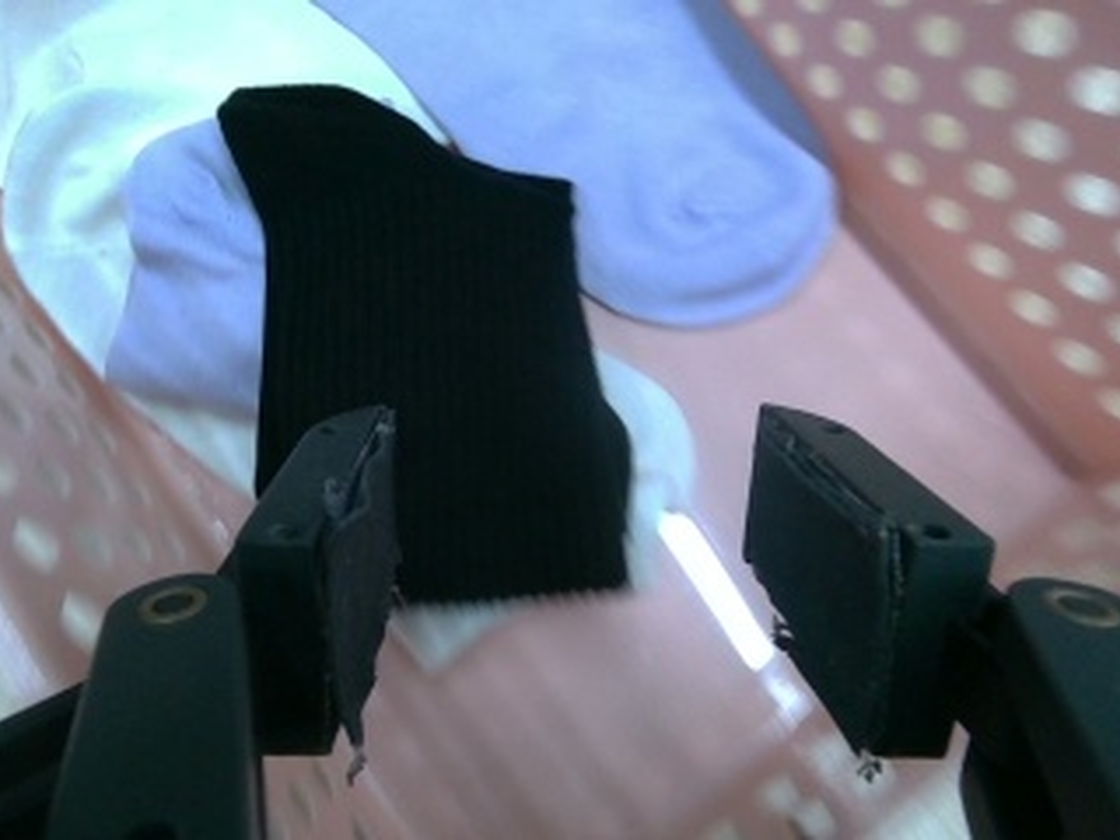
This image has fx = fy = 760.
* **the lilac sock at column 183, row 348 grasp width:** 3.0 cm.
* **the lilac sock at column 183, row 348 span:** 7.4 cm.
